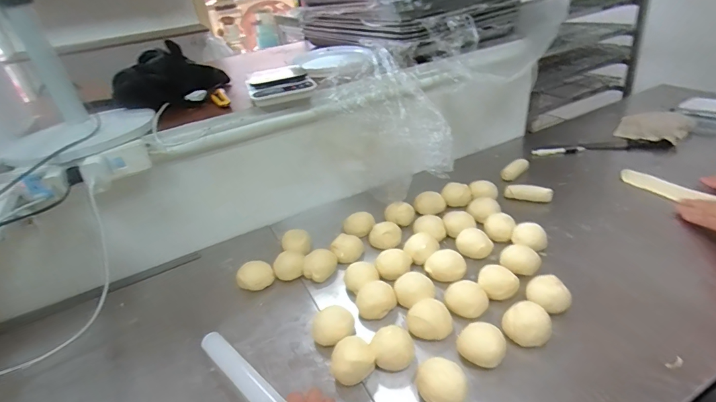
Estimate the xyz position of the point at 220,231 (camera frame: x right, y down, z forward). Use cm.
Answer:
(-30.3, 6.8, 85.9)

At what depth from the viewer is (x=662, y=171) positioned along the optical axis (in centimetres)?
94.3

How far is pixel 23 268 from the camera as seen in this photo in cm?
64.3

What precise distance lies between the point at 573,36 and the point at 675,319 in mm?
1174

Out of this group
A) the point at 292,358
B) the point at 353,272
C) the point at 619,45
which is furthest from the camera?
the point at 619,45

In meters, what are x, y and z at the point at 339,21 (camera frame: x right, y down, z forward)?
(-0.050, -0.493, 1.070)

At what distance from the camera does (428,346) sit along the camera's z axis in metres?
0.585

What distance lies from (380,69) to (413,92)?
95 mm

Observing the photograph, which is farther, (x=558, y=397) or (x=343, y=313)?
(x=343, y=313)

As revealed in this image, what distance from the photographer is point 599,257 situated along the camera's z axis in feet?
2.339

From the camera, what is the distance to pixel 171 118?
2.455ft

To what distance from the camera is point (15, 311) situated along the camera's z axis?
0.715 meters

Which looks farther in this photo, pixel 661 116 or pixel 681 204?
pixel 661 116

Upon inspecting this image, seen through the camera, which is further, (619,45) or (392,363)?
(619,45)

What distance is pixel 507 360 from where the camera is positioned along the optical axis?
54.9cm

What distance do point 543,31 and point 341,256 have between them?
75.6 centimetres

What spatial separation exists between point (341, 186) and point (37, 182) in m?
0.571

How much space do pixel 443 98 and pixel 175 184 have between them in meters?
0.627

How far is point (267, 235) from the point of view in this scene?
890 mm

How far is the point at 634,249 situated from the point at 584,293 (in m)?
0.171

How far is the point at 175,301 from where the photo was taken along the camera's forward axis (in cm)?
73.3

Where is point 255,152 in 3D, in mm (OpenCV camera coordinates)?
(-216, -102, 819)

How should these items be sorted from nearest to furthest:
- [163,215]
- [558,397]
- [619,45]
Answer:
[558,397] → [163,215] → [619,45]
